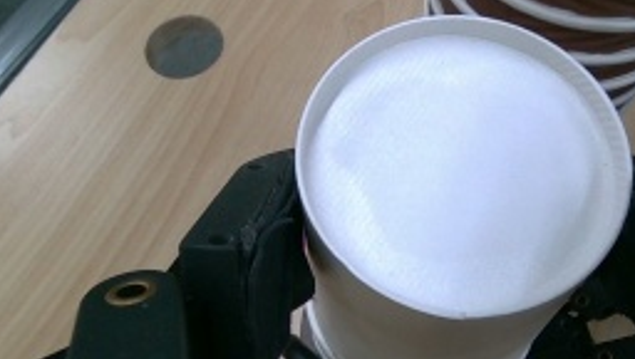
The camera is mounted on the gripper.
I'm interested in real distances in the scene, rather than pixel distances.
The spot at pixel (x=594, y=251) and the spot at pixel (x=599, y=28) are 8.1 cm apart.
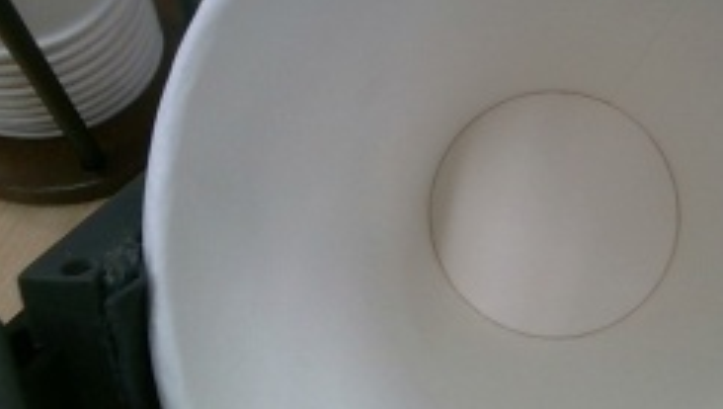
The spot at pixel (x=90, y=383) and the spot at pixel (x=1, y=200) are 19.4 cm apart.
